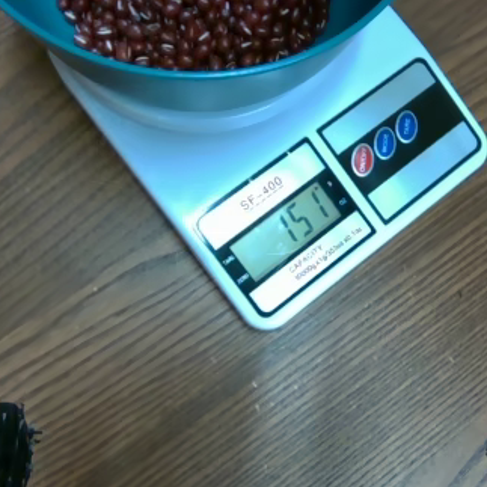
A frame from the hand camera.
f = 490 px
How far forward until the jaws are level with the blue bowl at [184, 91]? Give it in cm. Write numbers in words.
Ten centimetres
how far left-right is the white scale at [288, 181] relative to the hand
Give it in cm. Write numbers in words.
Right: one centimetre
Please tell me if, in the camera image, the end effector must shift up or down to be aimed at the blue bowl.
Up
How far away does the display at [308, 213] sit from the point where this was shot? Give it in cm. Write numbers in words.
Twenty-three centimetres
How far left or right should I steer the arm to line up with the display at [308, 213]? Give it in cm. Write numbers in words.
Right: two centimetres
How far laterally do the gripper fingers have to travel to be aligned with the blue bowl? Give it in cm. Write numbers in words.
Left: three centimetres
